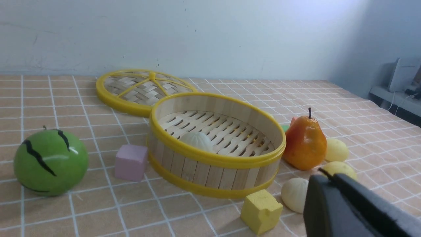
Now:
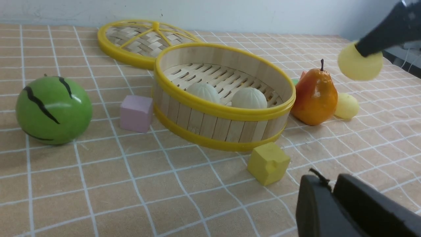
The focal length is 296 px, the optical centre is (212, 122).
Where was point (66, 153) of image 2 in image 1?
[61, 204]
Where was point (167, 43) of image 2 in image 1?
[162, 92]
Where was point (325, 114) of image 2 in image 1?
[316, 159]
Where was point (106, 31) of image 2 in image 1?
[104, 81]
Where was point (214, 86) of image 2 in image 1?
[207, 133]
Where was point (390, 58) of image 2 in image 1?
[377, 101]
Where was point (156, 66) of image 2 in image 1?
[152, 116]
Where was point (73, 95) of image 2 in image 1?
[70, 148]
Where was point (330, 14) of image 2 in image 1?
[317, 61]
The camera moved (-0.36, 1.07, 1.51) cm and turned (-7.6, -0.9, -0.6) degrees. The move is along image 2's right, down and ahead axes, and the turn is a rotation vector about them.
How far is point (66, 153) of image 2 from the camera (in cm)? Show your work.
Same point in image 1: (61, 204)
Lens distortion: small
Corrected for the turn = (61, 204) rotated by (7.6, 0.9, 0.6) degrees = (70, 161)
Parallax in y = 161 - 153 = 8 px, too small to triangulate
Depth by eye ≈ 33.5 cm
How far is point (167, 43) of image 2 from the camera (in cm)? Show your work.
Same point in image 1: (162, 92)
Lens distortion: small
Corrected for the turn = (162, 92) rotated by (7.6, 0.9, 0.6) degrees = (166, 51)
Parallax in y = 51 - 43 = 8 px, too small to triangulate
Depth by eye ≈ 59.3 cm
